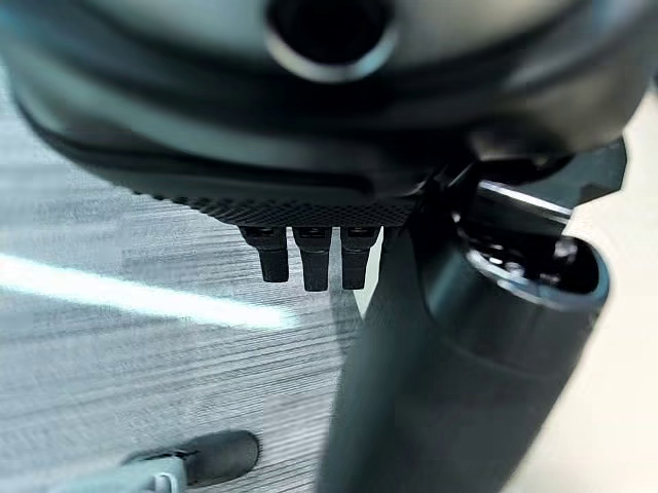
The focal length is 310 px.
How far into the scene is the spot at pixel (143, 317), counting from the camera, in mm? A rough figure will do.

530mm.

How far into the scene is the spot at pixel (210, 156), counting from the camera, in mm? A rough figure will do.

55mm.

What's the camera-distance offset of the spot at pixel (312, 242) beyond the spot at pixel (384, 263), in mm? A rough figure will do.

54mm.

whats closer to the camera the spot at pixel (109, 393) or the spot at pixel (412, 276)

The spot at pixel (412, 276).

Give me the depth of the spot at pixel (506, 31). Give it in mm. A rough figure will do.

41mm.

